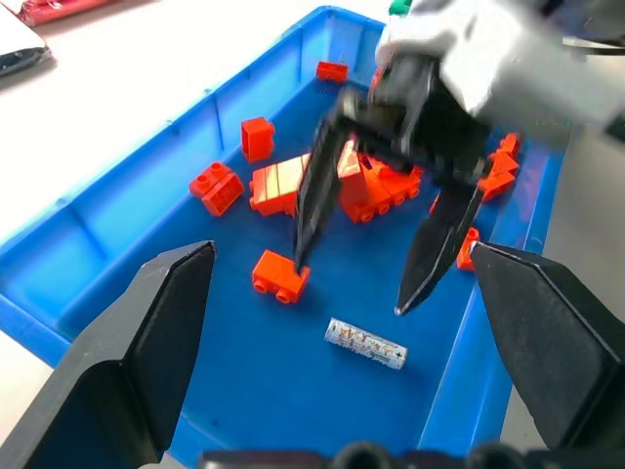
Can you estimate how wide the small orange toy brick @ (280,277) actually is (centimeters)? 2.9
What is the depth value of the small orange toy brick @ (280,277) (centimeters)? 21.1
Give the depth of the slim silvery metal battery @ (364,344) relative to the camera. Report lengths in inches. 7.8
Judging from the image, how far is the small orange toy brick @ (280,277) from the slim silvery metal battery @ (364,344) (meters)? 0.058
